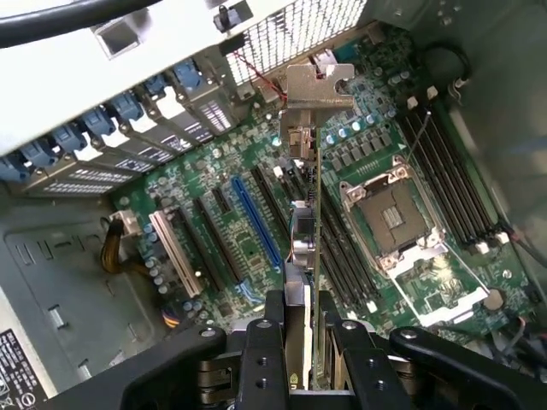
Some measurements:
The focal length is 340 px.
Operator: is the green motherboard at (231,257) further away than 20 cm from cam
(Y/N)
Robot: Y
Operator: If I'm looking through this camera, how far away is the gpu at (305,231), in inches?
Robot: 6.1 in
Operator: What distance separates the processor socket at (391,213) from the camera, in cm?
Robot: 31.6 cm
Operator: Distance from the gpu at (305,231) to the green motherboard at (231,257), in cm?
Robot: 17.4 cm
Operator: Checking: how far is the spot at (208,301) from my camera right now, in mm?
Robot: 322 mm
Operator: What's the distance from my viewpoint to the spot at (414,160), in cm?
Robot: 31.6 cm
